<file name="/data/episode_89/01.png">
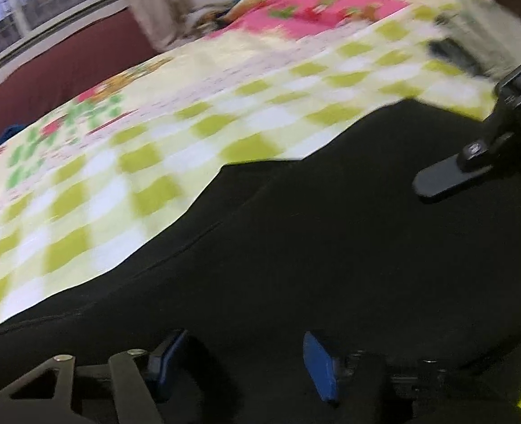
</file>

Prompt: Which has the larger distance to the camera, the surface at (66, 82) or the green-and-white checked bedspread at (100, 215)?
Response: The surface at (66, 82).

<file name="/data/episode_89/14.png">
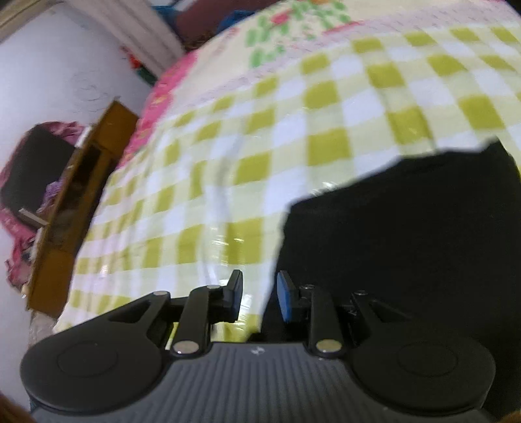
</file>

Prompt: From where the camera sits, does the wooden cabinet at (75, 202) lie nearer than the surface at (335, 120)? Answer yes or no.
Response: No.

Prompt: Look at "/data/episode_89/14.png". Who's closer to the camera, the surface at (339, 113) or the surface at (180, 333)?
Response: The surface at (180, 333).

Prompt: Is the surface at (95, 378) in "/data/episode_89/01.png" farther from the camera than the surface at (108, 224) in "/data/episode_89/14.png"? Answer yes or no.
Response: No.

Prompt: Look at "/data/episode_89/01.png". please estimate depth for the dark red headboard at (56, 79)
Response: 160.1 cm.

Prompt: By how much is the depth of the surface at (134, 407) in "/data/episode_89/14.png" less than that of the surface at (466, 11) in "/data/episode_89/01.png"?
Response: 32.9 cm.

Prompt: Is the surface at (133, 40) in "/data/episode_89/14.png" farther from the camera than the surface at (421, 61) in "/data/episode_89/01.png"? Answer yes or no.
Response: Yes.

